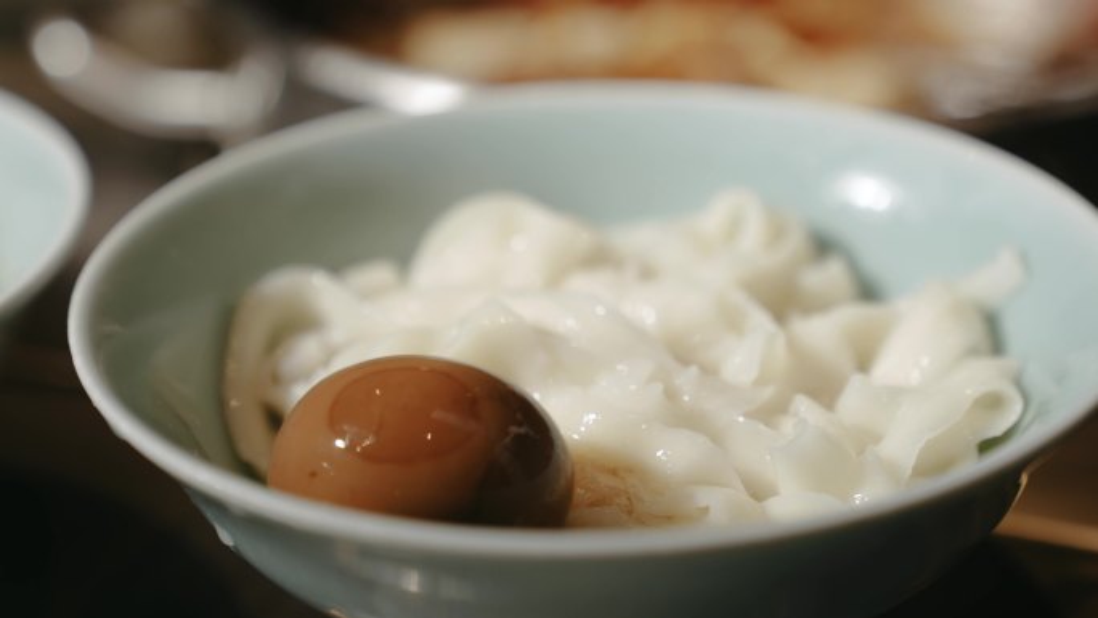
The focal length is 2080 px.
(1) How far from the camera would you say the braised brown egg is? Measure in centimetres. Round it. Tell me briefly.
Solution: Roughly 33cm from the viewpoint.
